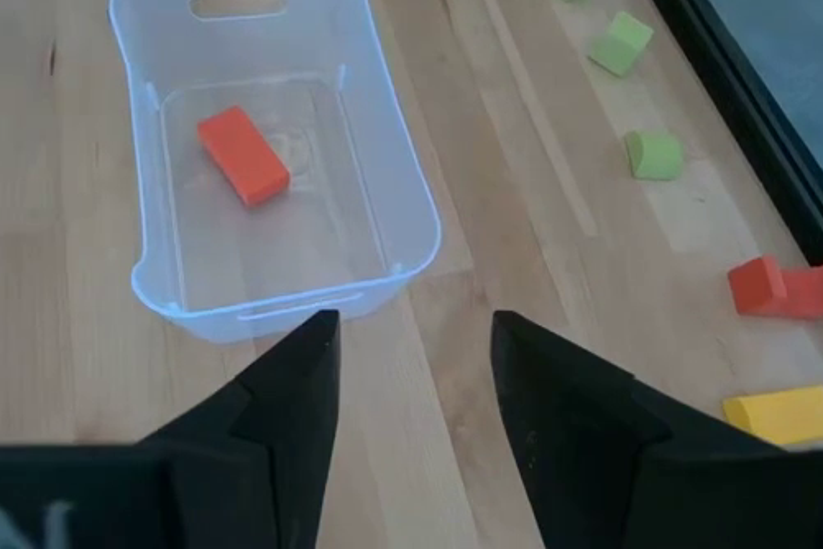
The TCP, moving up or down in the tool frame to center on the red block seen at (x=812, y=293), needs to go 3.4 inches down.
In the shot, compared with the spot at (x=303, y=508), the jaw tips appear higher.
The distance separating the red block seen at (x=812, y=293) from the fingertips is 14.2 inches.
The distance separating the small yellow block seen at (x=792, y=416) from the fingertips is 12.7 inches.
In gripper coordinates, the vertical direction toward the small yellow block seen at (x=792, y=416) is down.
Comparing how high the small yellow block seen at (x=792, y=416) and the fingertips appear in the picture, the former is lower.
